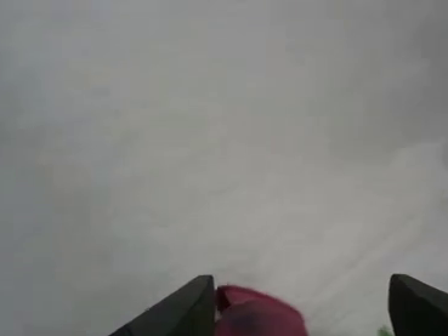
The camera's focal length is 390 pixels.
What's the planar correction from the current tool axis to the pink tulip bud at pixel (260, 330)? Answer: left: 1.4 cm, down: 4.3 cm
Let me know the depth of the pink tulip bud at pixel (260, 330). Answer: 16.4 cm
